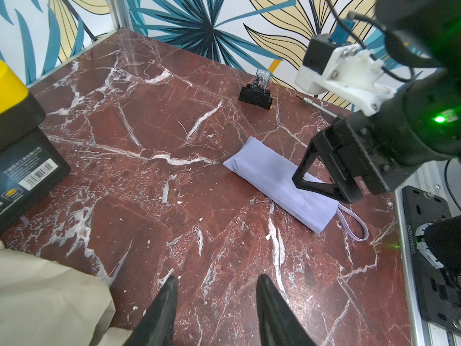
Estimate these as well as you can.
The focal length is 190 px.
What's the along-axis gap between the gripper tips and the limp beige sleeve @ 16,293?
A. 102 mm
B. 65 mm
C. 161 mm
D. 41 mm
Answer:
B.
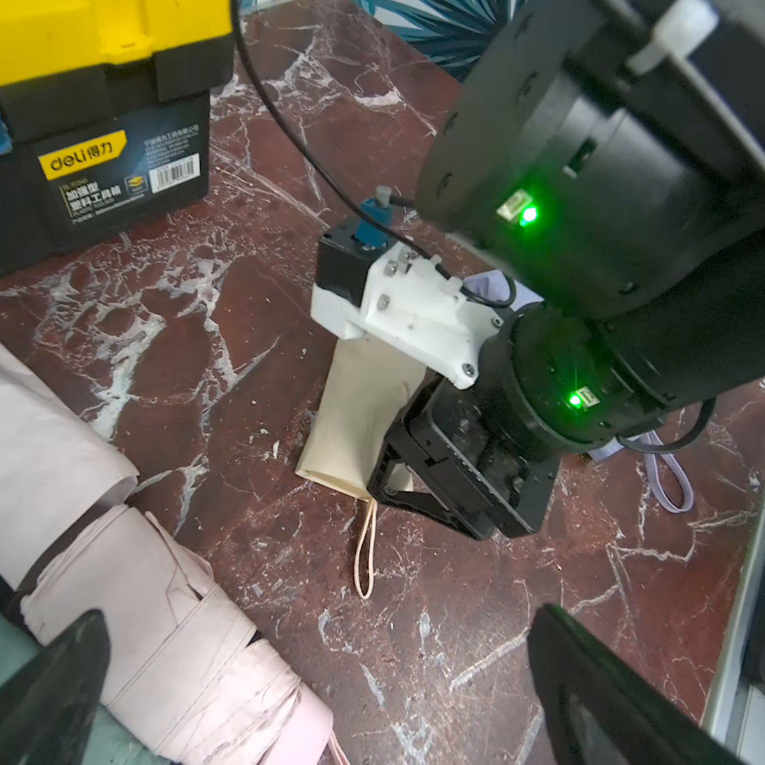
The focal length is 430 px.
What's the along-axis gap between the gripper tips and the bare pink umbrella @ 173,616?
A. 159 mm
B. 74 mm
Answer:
B.
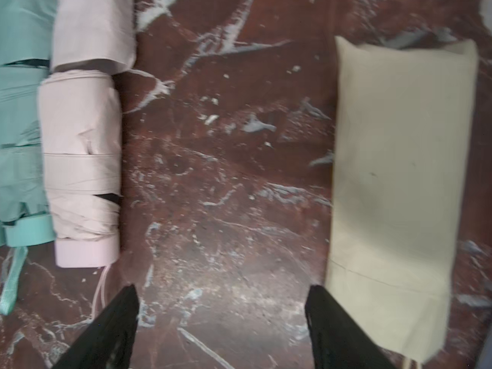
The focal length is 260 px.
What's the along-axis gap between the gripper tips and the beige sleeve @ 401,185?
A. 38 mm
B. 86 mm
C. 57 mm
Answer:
C.
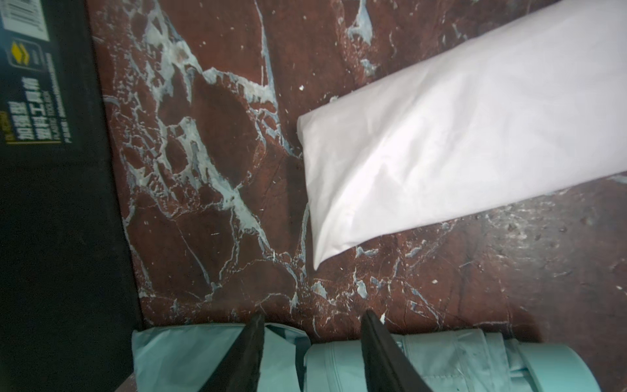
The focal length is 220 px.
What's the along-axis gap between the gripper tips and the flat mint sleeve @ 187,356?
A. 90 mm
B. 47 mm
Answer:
B.
